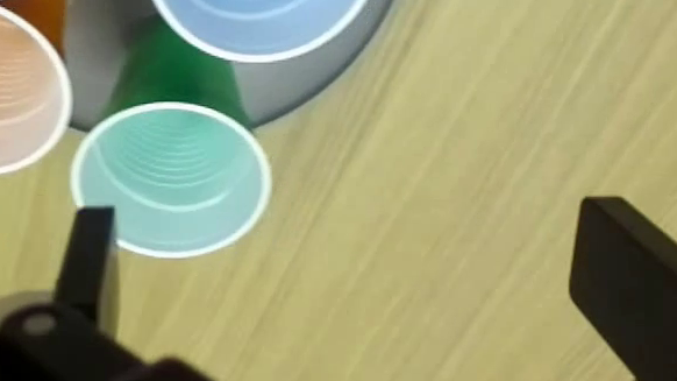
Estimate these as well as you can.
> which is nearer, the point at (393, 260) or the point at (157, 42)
point at (157, 42)
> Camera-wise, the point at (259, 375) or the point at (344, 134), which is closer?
point at (344, 134)
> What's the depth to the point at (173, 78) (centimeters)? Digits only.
41.5
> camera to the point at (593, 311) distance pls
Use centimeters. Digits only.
16.6
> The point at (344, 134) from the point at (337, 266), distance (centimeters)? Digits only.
10.8
